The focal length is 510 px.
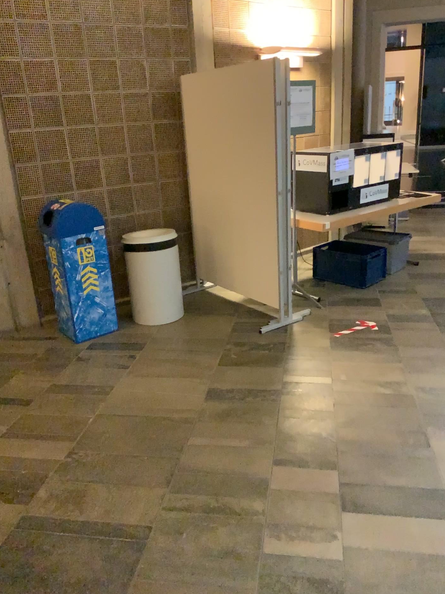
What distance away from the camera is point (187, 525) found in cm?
209

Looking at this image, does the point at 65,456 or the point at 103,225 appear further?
the point at 103,225

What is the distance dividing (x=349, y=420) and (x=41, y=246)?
9.04 ft

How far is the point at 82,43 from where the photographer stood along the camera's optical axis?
3942 millimetres

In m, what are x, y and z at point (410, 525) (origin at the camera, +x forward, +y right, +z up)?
(2.01, 0.74, -0.90)

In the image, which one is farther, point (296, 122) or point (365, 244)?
point (365, 244)

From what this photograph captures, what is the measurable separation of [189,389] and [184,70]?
2.89 metres

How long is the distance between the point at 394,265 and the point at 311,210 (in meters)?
1.13

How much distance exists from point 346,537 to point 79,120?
3560 millimetres

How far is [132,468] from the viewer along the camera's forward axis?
8.07 feet

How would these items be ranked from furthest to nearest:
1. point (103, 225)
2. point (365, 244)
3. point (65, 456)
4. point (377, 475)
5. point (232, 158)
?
1. point (365, 244)
2. point (103, 225)
3. point (232, 158)
4. point (65, 456)
5. point (377, 475)

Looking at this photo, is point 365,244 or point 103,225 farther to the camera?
point 365,244

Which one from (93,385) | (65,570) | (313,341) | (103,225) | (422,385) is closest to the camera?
(65,570)

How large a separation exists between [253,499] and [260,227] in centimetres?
222

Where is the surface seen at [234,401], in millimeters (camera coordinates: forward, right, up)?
(2995, 71, -616)

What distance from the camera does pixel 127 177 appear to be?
14.5 ft

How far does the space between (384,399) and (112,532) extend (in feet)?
5.38

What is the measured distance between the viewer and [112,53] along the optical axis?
13.4ft

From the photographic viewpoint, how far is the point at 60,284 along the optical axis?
3.95 metres

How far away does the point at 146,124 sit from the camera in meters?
4.39

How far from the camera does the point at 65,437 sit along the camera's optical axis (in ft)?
8.97

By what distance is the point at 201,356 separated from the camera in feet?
11.8

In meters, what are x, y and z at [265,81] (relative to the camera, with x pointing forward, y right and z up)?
(3.47, 0.30, 1.48)
